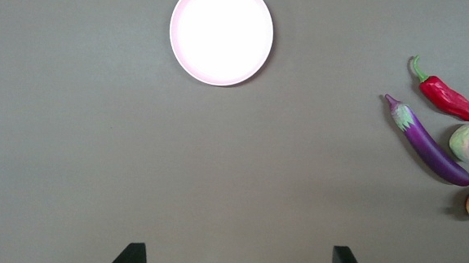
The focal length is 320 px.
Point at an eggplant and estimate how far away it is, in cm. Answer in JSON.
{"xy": [427, 142], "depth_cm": 61.1}
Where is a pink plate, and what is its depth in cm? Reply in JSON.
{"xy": [221, 32], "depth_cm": 61.9}
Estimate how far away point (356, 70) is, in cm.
63.0
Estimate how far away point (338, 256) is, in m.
0.138
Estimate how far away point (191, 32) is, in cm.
62.0
